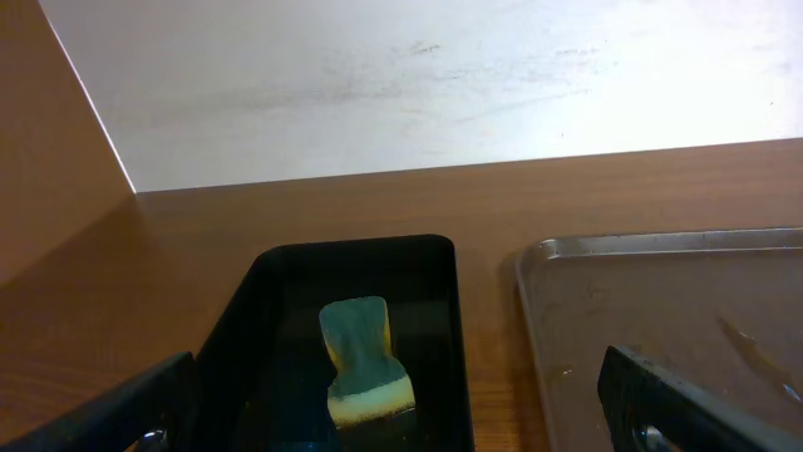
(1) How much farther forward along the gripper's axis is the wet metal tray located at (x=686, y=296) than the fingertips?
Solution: roughly 19.9 centimeters
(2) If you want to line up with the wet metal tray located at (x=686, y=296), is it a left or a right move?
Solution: right
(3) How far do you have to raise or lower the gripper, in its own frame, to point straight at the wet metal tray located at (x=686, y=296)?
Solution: 12.2 centimeters down
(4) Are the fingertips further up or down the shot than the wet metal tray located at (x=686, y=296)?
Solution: down
